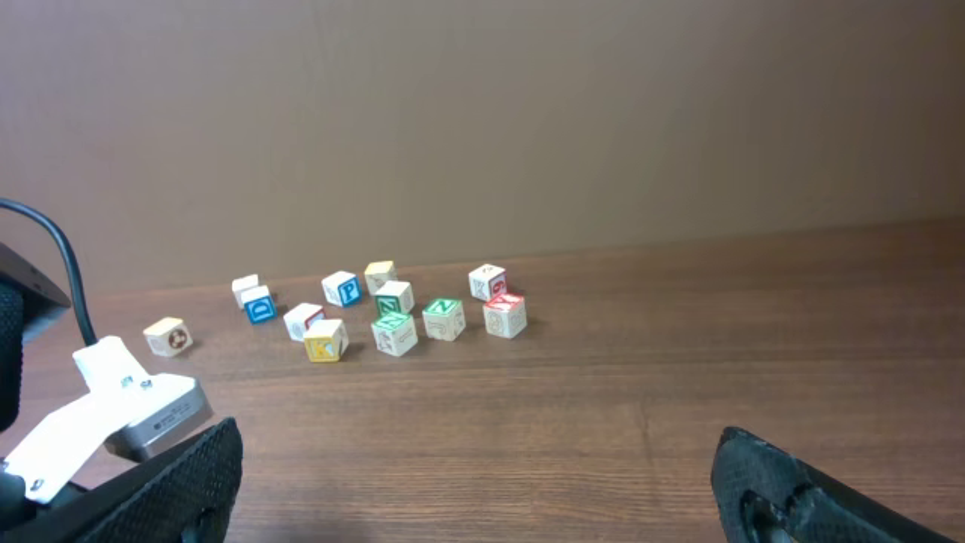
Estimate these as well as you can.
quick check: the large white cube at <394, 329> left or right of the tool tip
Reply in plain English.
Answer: The answer is left.
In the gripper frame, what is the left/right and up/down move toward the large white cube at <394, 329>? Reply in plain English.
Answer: Move 8.0 cm left and 16.9 cm down.
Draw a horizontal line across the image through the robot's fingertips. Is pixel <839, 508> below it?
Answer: Yes.
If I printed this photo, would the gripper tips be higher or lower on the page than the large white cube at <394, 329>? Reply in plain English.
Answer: The gripper tips are lower in the photo.
